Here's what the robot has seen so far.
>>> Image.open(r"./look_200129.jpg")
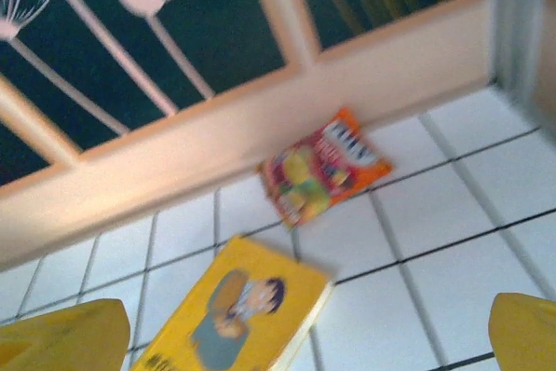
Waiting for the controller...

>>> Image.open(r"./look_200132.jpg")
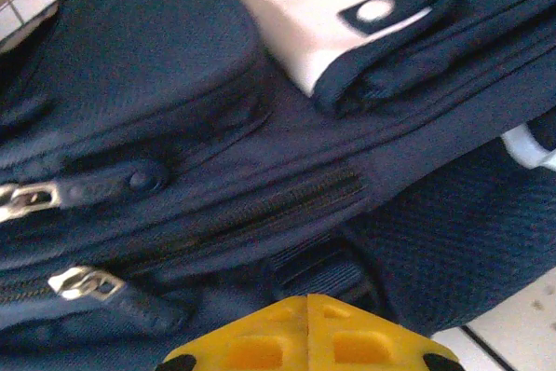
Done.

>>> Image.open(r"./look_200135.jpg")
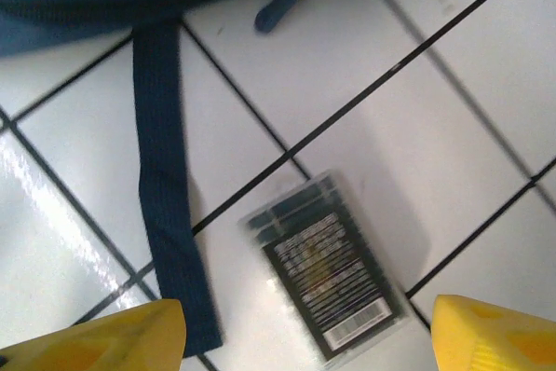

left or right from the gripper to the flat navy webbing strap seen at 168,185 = left
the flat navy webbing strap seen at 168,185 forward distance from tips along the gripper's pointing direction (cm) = 9.7
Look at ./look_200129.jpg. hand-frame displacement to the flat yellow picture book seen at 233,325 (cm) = 6.6 to the left, 21.4 down, 18.9 forward
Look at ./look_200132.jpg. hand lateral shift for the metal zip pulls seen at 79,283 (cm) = 6.2 to the left
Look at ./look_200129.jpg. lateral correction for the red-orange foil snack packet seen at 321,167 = right
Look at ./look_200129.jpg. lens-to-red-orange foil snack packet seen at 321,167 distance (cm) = 43.7
